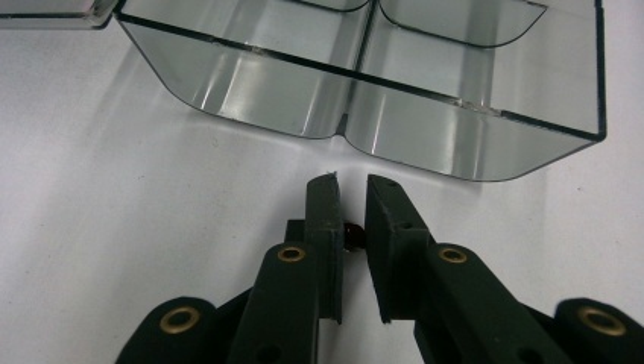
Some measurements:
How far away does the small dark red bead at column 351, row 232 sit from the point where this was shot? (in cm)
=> around 9.8 cm
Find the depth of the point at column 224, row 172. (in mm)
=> around 118 mm
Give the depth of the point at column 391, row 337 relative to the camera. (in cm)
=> around 10.7 cm
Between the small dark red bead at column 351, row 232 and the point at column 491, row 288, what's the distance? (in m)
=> around 0.047 m
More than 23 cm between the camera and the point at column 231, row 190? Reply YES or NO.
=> NO
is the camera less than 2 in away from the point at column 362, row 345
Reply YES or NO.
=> NO
